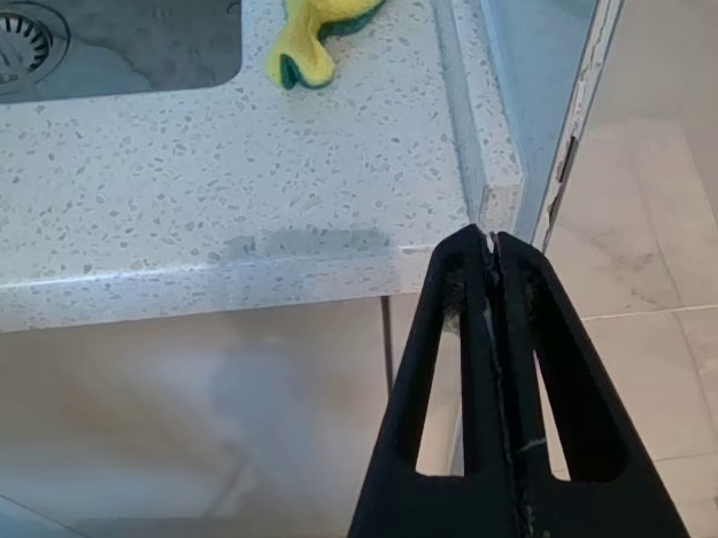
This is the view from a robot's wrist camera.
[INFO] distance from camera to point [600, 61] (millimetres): 205
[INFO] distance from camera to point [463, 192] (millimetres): 329
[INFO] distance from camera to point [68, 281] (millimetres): 319
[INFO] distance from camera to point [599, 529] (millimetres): 74
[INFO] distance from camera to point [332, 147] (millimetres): 344
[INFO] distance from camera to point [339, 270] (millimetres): 323
